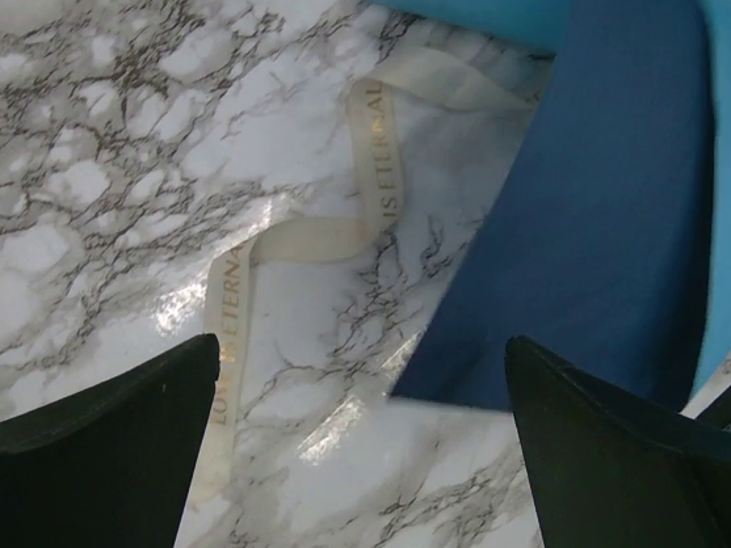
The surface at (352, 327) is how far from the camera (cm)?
~29.8cm
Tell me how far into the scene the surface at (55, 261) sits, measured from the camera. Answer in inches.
~11.0in
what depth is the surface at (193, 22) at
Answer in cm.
~27.3cm
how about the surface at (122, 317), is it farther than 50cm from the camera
no
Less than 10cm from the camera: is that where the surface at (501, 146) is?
no
